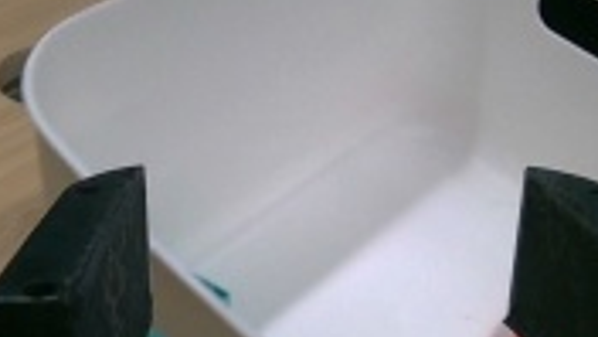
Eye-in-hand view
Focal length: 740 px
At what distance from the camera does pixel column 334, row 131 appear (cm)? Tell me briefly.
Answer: Pixel column 334, row 131 sits 36.9 centimetres from the camera.
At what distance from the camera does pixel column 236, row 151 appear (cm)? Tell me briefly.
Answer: Pixel column 236, row 151 sits 30.8 centimetres from the camera.
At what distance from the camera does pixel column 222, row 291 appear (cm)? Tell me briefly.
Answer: Pixel column 222, row 291 sits 31.1 centimetres from the camera.
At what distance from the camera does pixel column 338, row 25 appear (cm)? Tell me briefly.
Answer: Pixel column 338, row 25 sits 31.4 centimetres from the camera.
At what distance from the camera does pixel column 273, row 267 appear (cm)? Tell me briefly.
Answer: Pixel column 273, row 267 sits 32.9 centimetres from the camera.
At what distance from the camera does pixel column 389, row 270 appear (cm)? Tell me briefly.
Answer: Pixel column 389, row 270 sits 34.3 centimetres from the camera.
